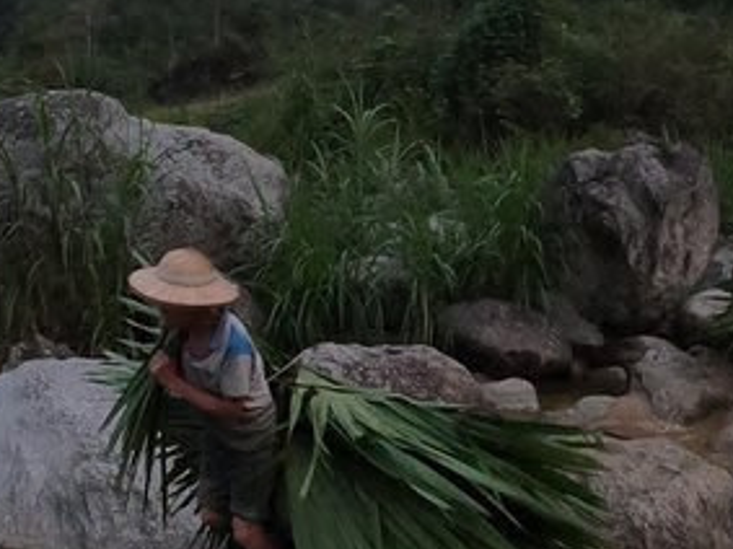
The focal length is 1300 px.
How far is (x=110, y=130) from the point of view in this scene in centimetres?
842

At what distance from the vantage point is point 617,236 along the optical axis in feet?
27.6

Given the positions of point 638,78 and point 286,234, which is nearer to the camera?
point 286,234

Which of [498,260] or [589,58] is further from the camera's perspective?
[589,58]

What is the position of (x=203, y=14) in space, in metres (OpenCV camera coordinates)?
(-3.32, -5.39, 27.89)

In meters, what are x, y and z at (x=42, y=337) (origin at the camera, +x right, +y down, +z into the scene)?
(-1.88, 0.38, 7.88)

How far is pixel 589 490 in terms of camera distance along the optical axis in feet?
14.8

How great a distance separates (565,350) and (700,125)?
19.1 ft

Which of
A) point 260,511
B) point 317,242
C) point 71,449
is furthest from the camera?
point 317,242

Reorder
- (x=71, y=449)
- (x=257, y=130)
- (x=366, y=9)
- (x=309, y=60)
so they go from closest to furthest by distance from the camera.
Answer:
1. (x=71, y=449)
2. (x=257, y=130)
3. (x=309, y=60)
4. (x=366, y=9)

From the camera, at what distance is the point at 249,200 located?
8.49 m

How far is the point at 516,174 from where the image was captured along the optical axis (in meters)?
8.66

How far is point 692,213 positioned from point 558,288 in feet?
3.57

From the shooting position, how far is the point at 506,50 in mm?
13557

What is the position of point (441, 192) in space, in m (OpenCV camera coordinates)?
(0.50, -0.53, 8.56)

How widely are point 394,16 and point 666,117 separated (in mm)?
5486

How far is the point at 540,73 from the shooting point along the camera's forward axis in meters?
12.9

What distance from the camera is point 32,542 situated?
19.3 feet

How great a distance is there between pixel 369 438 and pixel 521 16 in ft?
32.9

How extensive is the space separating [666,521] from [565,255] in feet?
11.8

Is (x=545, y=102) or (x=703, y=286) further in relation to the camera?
(x=545, y=102)

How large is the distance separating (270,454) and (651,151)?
515 centimetres

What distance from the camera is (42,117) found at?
8063 millimetres
